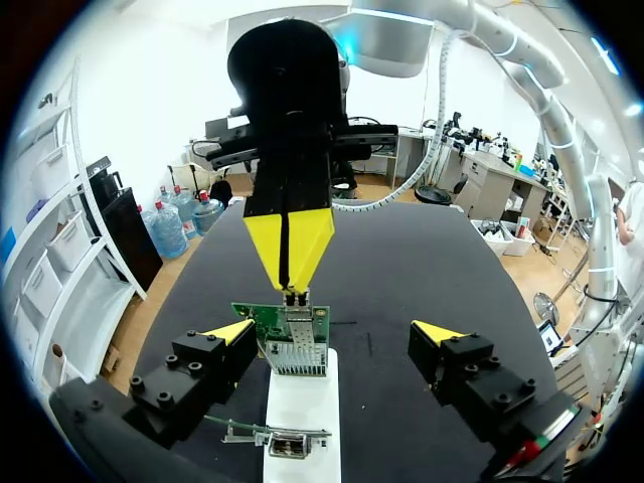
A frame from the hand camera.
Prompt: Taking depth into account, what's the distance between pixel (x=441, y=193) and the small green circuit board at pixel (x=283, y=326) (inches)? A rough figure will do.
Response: approx. 69 inches

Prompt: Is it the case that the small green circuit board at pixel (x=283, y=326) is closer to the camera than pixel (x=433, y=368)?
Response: no

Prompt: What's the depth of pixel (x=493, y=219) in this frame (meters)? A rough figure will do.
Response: approx. 1.59 meters

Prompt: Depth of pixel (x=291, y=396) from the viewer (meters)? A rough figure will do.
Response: approx. 0.19 meters

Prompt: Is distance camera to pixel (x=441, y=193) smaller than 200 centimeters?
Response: yes

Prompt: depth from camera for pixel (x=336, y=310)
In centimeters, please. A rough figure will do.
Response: approx. 30 centimeters

